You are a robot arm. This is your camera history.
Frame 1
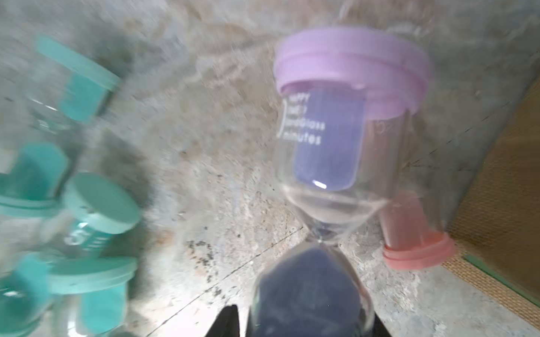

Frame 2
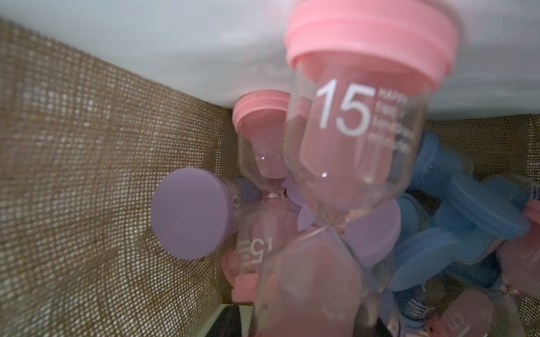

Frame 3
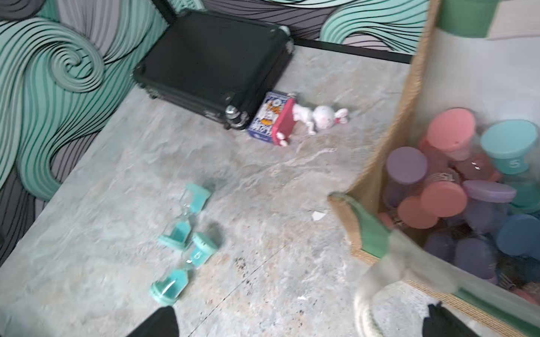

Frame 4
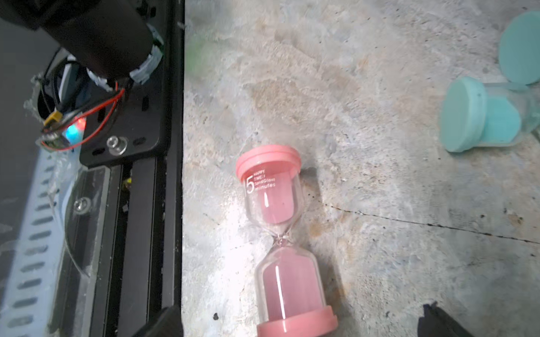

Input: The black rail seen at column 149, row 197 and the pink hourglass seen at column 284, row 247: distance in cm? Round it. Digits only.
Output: 12
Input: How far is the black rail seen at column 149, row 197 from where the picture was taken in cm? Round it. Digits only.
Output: 21
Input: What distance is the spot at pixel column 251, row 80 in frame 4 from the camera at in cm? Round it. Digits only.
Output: 24
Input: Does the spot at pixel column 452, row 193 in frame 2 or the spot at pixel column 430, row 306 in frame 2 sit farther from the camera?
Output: spot at pixel column 430, row 306 in frame 2
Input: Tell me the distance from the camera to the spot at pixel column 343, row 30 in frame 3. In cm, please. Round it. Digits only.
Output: 51
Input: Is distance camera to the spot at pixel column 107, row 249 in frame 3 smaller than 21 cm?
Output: nope
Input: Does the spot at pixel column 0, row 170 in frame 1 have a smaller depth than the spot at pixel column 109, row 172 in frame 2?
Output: nope
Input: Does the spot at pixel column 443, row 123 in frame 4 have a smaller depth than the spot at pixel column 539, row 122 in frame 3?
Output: yep
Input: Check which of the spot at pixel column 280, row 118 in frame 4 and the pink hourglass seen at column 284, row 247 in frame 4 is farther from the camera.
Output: spot at pixel column 280, row 118 in frame 4
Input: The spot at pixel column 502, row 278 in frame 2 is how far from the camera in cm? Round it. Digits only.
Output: 13
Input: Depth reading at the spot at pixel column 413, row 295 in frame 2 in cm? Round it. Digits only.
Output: 15
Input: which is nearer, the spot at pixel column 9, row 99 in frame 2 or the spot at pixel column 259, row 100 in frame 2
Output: spot at pixel column 9, row 99 in frame 2
